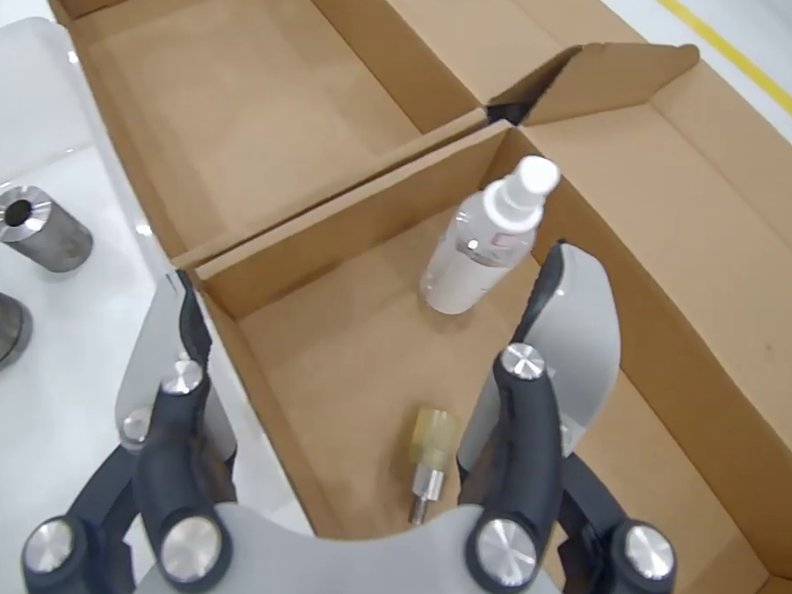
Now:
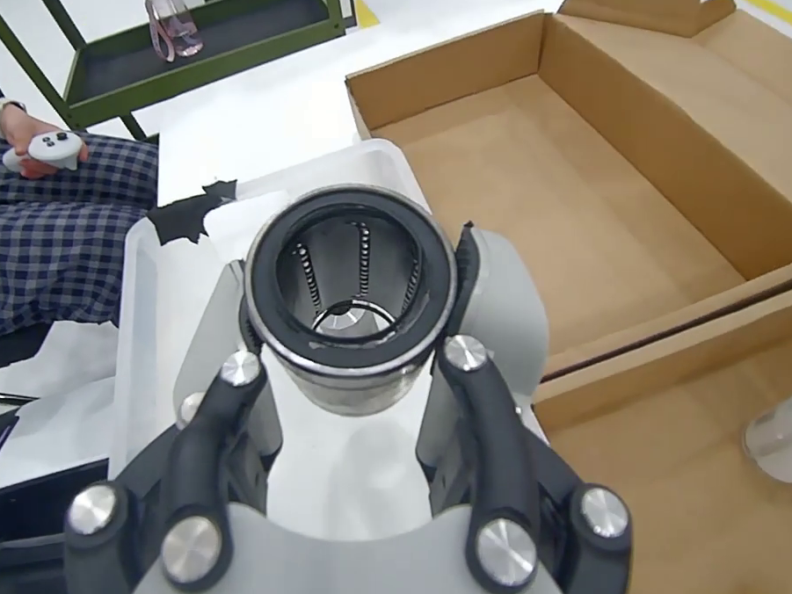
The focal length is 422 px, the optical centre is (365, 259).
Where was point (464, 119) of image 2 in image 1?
[188, 2]
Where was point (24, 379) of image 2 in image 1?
out of view
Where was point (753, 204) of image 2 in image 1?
[431, 79]
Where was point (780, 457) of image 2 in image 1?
[438, 294]
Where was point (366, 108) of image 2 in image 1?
out of view
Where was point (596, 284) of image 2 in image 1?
[309, 166]
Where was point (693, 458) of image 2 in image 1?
[379, 307]
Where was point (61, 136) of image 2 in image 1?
out of view
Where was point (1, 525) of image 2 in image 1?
out of view
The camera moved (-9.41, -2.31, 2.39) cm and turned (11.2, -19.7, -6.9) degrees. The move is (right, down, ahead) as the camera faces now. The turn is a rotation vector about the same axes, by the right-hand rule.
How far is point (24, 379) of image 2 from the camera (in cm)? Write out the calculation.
Match in image 1: out of view, so can't triangulate
Depth ≈ 102.9 cm
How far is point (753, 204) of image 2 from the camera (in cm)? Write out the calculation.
Match in image 1: (431, 79)
Lens distortion: too large to triangulate
Depth ≈ 25.4 cm
